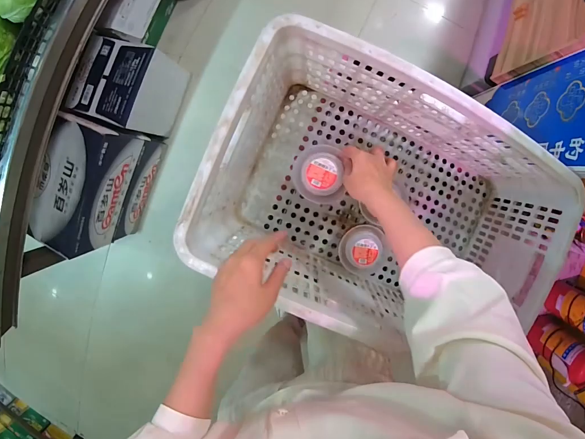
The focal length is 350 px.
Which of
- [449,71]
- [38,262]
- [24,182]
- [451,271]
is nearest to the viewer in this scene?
[451,271]

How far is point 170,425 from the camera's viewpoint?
0.301m

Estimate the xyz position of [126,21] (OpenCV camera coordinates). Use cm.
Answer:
(-52.2, -62.8, 87.9)

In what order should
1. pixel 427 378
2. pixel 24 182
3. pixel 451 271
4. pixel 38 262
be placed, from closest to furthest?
pixel 427 378
pixel 451 271
pixel 24 182
pixel 38 262

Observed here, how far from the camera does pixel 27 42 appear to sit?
384 millimetres

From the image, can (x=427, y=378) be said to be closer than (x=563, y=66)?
Yes

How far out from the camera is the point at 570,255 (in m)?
1.025

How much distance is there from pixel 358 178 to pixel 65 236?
0.799 meters

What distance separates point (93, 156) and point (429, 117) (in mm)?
786

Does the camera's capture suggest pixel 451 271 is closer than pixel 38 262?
Yes

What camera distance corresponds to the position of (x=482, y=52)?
1.019m

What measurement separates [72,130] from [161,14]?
2.023ft

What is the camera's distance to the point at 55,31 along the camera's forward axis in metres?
0.421

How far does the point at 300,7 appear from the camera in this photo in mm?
1125

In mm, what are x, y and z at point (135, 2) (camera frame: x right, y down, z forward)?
(-505, -706, 886)

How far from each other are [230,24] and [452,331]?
1280mm

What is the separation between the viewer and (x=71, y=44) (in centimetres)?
50.2

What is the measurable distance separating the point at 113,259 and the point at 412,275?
1273 millimetres

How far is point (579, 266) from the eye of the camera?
1.065m

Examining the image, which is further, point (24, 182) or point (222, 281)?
point (24, 182)

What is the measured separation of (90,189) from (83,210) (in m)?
0.062

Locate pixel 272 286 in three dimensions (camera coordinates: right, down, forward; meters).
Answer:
(-0.022, 0.073, 0.378)

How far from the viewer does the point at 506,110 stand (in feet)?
2.577
